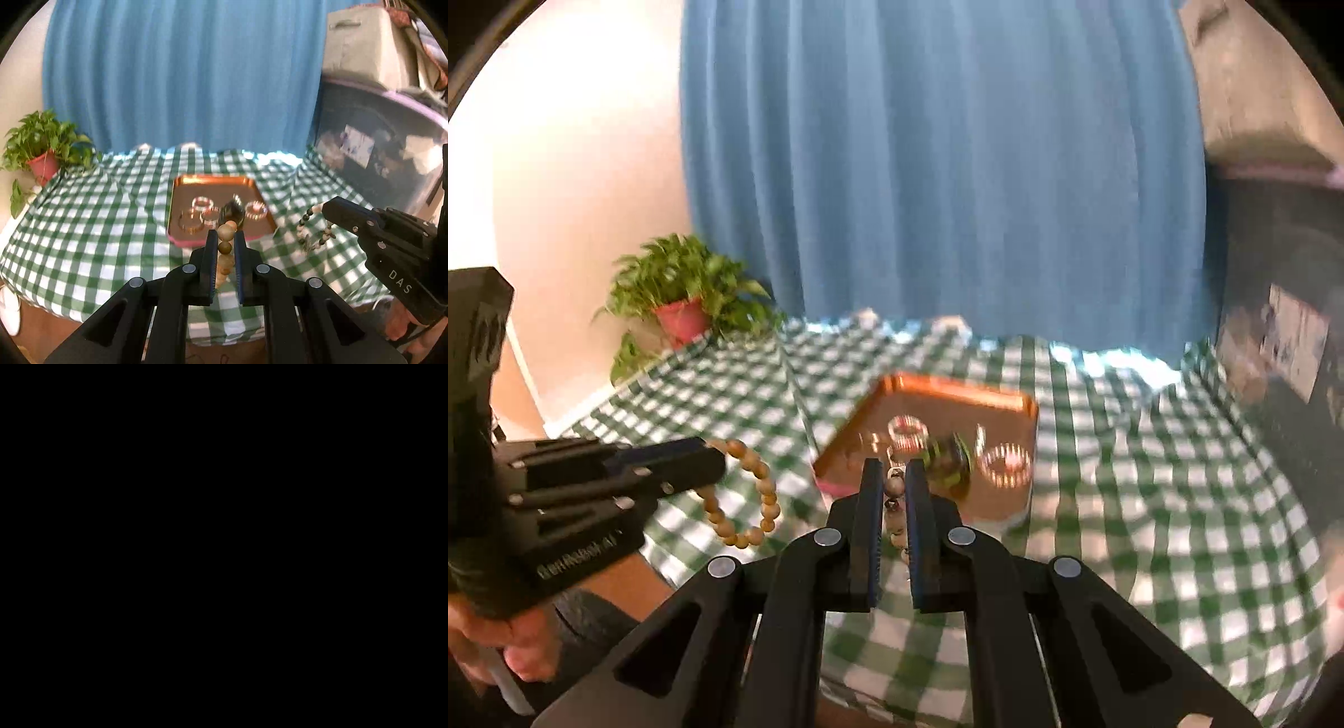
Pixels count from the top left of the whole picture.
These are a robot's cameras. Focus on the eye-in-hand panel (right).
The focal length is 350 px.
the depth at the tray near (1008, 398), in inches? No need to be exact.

19 inches

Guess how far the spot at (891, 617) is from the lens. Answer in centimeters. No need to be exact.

24 centimeters

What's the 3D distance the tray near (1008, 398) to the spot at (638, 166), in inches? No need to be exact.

41 inches

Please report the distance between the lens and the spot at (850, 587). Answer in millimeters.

65 millimeters

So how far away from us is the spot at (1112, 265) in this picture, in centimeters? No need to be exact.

48 centimeters

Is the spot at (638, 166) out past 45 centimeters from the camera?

yes

